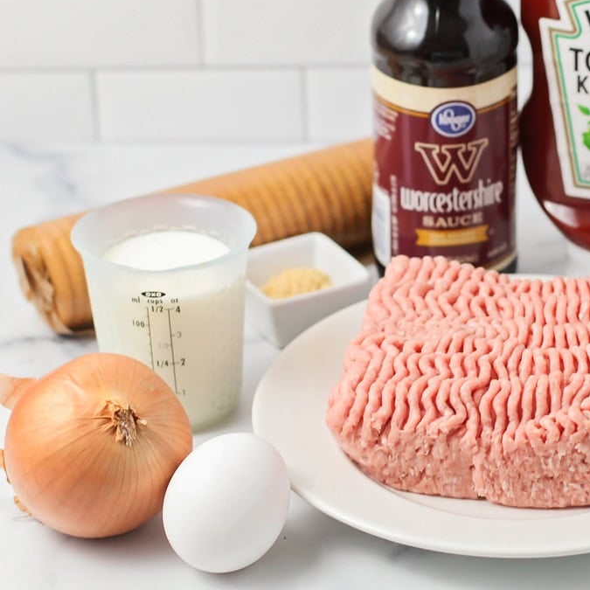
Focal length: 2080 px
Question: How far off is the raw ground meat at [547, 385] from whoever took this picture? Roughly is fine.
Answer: About 30 in

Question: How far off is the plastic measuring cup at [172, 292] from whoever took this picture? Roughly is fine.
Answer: About 32 in

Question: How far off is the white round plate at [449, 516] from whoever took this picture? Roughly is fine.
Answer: About 30 in

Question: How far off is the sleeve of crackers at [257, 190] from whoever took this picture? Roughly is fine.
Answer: About 38 in

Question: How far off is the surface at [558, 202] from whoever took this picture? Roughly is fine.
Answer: About 37 in

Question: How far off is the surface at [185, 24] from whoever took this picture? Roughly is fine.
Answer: About 42 in

